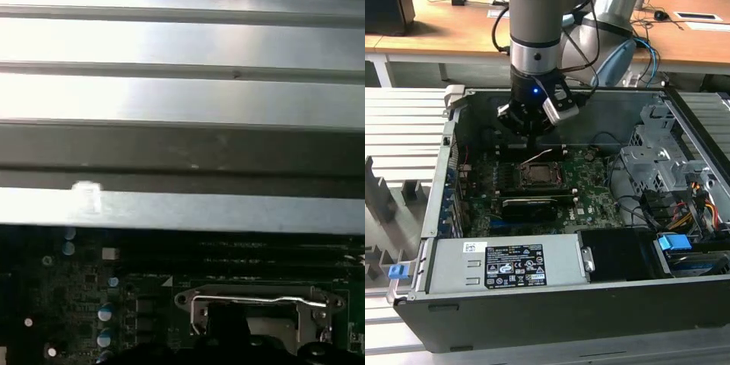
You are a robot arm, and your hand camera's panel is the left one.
the cpu cover located at column 259, row 307 z-depth: 20 cm
proximity winner pixel column 159, row 265 vs pixel column 207, row 229: Pixel column 207, row 229
point-to-point distance the cpu cover located at column 259, row 307–pixel column 73, row 2: 24 cm
closer: pixel column 73, row 2 or pixel column 180, row 148: Pixel column 180, row 148
pixel column 120, row 220 camera distance: 6 cm
viewer distance to pixel column 307, row 222: 6 cm
